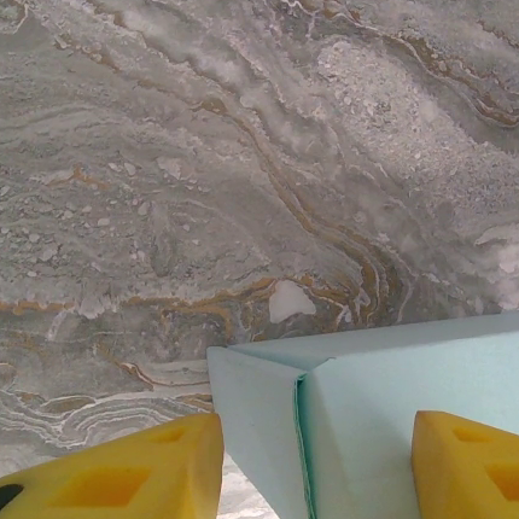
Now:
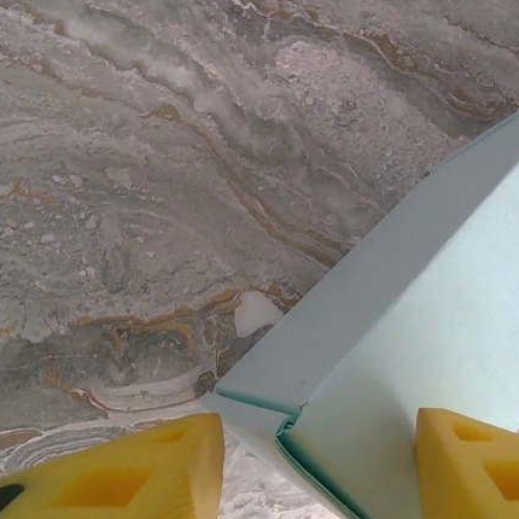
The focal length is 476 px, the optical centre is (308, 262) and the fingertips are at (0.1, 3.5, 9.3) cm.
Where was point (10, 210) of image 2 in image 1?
[70, 194]
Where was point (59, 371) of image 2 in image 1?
[111, 345]
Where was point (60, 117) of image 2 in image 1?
[117, 107]
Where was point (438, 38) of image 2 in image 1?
[472, 43]
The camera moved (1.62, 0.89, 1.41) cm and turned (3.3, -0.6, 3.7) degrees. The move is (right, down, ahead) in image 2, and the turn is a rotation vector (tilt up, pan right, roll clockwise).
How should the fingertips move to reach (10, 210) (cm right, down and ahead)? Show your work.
Same point in image 1: (70, 194)
Lens distortion: small
With the camera's turn undone = (70, 194) rotated by (-3.3, 0.6, -3.7) degrees = (75, 237)
Parallax in x = 75 - 10 = 65 px
Pixels from centre = 75 - 308 = -233 px
Depth = (focal length * move right - pixels from centre * move ahead) / parallax = (476 * 1.62 - (-233) * 1.41) / 65 = (771.12 - (-328.53)) / 65 = 1099.65 / 65 = 16.9 cm
Right of the camera: about -10.8 cm
Down from the camera: about -1.9 cm
Offset = (right, down, depth) - fingertips = (-10.8, -1.9, 16.9) - (0.1, 3.5, 9.3) = (-10.9, -5.4, 7.6) cm
If I closed now, would that point be between the fingertips? no
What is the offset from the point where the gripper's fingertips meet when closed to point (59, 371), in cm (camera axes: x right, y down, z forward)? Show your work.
Same point in image 1: (111, 345)
Lens distortion: small
With the camera's turn undone = (111, 345) rotated by (-3.3, 0.6, -3.7) degrees = (121, 386)
Parallax in x = 121 - 59 = 62 px
Pixels from centre = 121 - 308 = -187 px
Depth = (focal length * move right - pixels from centre * move ahead) / parallax = (476 * 1.62 - (-187) * 1.41) / 62 = (771.12 - (-263.67)) / 62 = 1034.79 / 62 = 16.7 cm
Right of the camera = (x - centre x) * depth / focal length = (59 - 308) * 16.7 / 476 = -8.7 cm
Down from the camera = (y - centre y) * depth / focal length = (371 - 262) * 16.7 / 476 = 3.8 cm
Offset = (right, down, depth) - fingertips = (-8.7, 3.8, 16.7) - (0.1, 3.5, 9.3) = (-8.8, 0.3, 7.4) cm
If I closed now, would that point be between the fingertips? no
